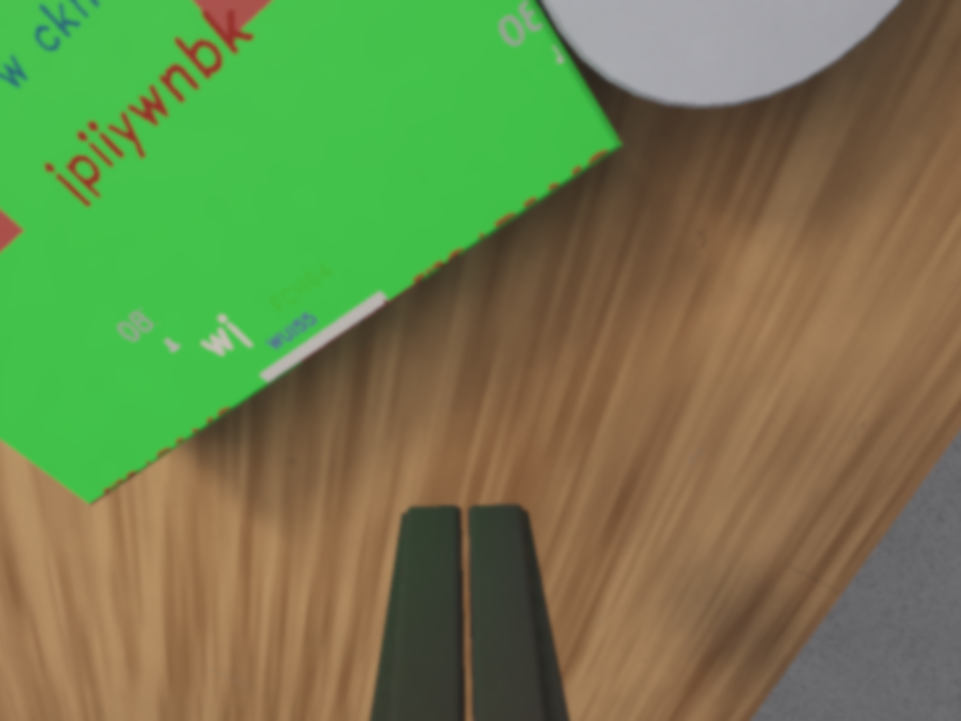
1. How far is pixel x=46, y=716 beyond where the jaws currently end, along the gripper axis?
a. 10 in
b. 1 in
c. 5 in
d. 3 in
d
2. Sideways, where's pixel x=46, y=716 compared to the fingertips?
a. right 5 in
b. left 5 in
b
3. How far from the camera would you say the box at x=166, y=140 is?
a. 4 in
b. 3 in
a
